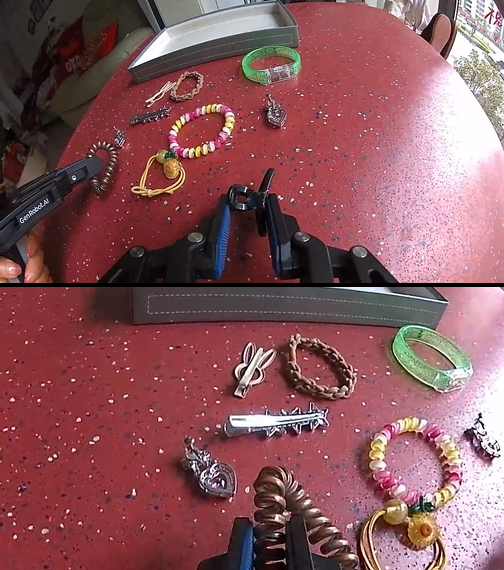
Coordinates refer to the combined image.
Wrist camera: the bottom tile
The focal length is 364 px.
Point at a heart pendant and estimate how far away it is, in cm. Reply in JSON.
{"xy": [211, 475], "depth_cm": 17.2}
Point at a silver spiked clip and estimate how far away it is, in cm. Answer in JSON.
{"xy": [275, 422], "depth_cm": 19.9}
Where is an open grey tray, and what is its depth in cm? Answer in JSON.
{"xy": [284, 308], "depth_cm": 26.6}
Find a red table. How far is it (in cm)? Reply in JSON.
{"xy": [32, 445], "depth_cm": 16.6}
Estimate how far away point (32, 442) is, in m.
0.167
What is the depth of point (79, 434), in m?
0.176
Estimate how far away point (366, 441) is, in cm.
21.3
